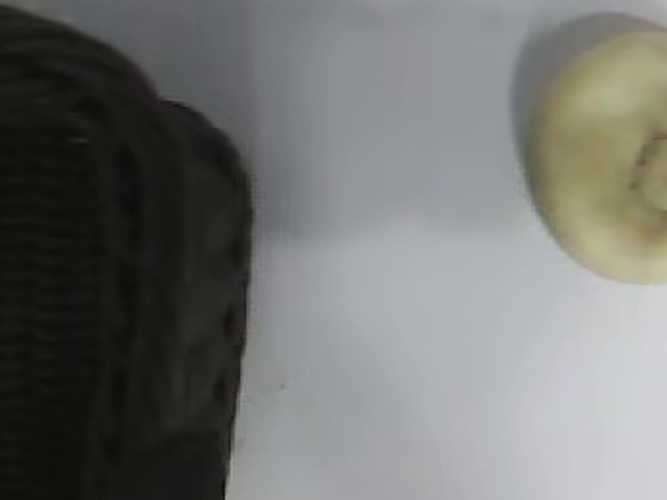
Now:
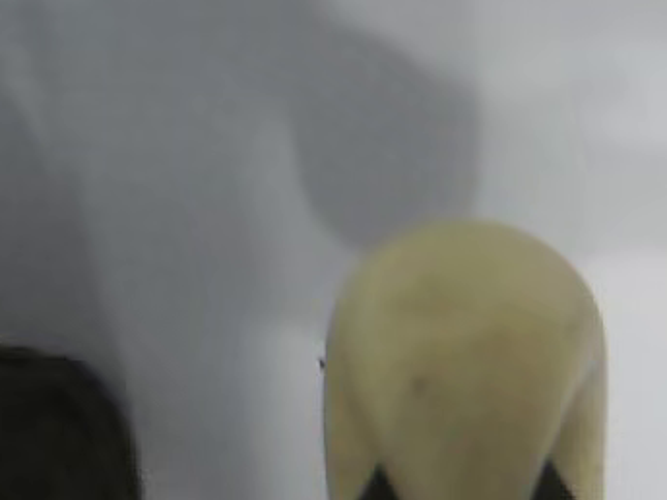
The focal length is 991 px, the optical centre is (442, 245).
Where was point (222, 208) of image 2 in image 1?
[358, 16]
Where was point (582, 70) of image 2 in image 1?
out of view
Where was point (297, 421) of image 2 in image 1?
[397, 213]
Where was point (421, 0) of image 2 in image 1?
out of view
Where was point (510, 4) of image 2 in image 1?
out of view
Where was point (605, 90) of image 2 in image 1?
out of view
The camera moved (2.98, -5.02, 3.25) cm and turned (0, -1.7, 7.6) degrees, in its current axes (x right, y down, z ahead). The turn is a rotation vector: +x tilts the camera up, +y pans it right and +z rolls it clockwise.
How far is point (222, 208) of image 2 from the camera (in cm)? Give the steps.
Match in image 1: (358, 16)
Lens distortion: small
Corrected for the turn = (358, 16) rotated by (0, 1.7, -7.6) degrees = (358, 28)
Parallax in y = 28 - 208 = -180 px
Pixels from centre = 28 - 245 = -217 px
Depth = (focal length * move down - pixels from centre * move ahead) / parallax = (991 * (-5.02) - (-217) * 3.25) / (-180) = (-4974.82 - (-705.25)) / (-180) = -4269.57 / (-180) = 23.7 cm
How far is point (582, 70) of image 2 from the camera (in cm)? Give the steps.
Match in image 1: out of view, so can't triangulate
Estimated depth ~ 21.5 cm
